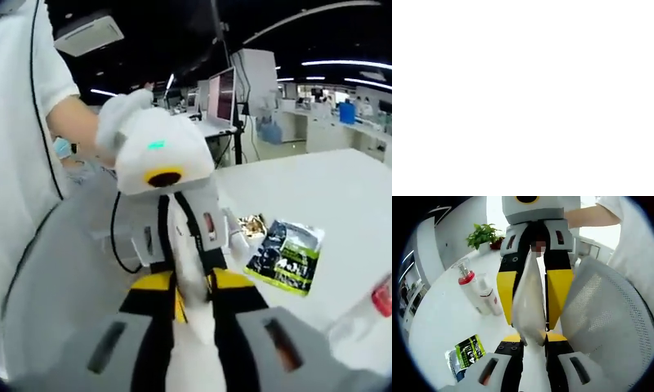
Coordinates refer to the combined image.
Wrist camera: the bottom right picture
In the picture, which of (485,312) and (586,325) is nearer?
(586,325)

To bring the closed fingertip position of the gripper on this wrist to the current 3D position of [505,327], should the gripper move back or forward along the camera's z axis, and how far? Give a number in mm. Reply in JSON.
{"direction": "forward", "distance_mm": 79}

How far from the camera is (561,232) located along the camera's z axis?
73 mm

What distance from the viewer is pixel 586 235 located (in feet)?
4.869

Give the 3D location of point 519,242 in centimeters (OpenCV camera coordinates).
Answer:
(-1.2, -5.9, 8.0)

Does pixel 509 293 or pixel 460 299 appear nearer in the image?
pixel 509 293

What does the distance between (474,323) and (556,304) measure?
0.244 m

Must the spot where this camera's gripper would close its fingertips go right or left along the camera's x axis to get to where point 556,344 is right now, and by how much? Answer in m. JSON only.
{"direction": "right", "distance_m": 0.030}

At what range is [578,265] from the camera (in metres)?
0.868

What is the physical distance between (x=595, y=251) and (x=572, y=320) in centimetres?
242.5

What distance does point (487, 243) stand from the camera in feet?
2.212

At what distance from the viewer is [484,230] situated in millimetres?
573

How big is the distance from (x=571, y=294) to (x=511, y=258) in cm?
20.3

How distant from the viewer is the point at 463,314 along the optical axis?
0.227m

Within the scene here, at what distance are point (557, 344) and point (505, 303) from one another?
6.7cm

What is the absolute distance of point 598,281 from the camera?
152 millimetres

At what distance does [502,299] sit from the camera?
7.5 centimetres

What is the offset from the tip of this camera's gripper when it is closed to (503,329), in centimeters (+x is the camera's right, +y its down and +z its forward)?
(-6.7, 3.2, 7.6)

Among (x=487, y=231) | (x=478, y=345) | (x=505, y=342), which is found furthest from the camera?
(x=487, y=231)

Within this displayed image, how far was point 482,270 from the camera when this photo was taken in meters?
0.440

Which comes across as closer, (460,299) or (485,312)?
(485,312)

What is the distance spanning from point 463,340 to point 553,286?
0.263 metres

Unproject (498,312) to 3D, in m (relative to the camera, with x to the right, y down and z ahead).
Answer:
(-0.089, 0.044, 0.225)

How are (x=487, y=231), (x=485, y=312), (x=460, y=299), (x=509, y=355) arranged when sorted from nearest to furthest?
(x=509, y=355) < (x=485, y=312) < (x=460, y=299) < (x=487, y=231)

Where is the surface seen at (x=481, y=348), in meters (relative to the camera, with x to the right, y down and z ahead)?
(-0.121, 0.125, 0.157)

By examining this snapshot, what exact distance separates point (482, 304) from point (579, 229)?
2443mm

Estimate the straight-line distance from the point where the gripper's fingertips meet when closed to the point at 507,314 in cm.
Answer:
6.2
